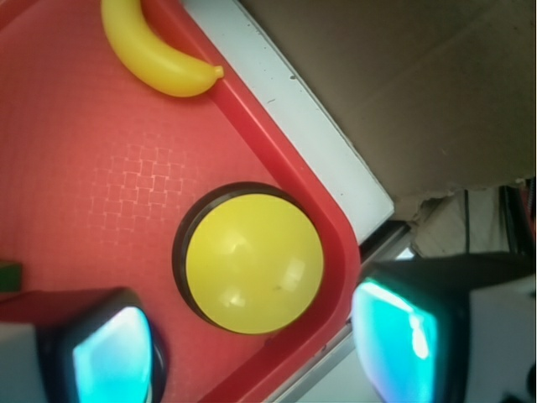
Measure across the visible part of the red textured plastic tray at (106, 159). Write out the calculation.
Real span ≈ 17.1 cm
Edges: (24, 286), (256, 101)
Apparent span = √((256 - 24)² + (286 - 101)²) = 297 px
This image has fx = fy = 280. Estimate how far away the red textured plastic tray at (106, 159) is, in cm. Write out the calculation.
Distance = focal length × real span / apparent span = 280 × 17.1 / 297 = 16.1 cm
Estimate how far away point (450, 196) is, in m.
0.18
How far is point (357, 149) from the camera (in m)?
0.20
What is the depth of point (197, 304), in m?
0.13
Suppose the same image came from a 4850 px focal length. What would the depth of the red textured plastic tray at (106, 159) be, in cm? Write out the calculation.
Distance = focal length × real span / apparent span = 4850 × 17.1 / 297 = 279.2 cm
